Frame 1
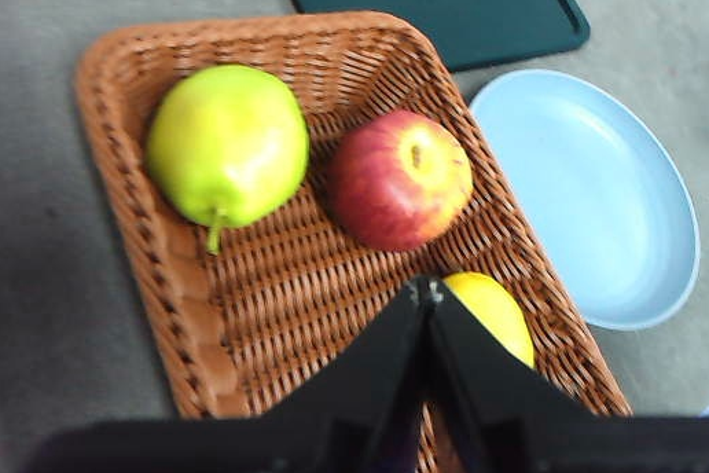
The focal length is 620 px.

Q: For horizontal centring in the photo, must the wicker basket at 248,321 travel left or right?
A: Right.
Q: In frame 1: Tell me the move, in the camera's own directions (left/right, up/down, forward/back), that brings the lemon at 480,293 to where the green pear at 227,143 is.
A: Left by 11.2cm, up by 7.1cm, back by 2.9cm.
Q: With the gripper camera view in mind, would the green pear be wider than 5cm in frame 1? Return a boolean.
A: True
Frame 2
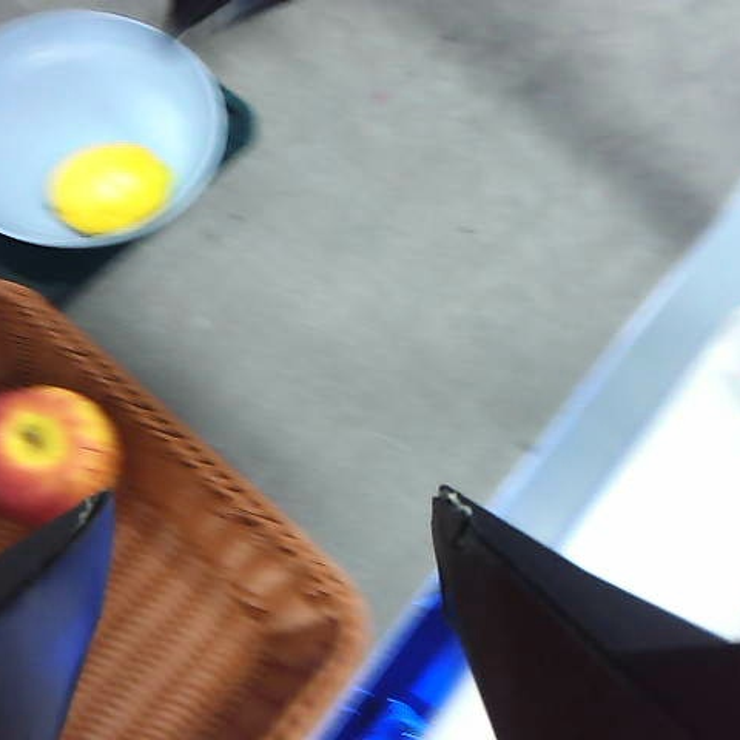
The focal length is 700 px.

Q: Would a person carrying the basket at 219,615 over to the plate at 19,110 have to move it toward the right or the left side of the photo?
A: Left.
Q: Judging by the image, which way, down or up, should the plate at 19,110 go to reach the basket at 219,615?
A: Down.
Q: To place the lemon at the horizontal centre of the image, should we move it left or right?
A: Right.
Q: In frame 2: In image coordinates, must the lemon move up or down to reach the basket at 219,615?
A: Down.
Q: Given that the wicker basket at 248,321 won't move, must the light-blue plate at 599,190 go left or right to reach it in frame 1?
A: Left.
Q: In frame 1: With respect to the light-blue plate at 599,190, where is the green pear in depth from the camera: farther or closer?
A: Closer.
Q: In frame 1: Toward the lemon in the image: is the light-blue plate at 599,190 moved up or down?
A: Down.
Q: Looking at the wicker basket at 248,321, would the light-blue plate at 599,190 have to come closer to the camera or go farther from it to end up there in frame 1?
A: Closer.
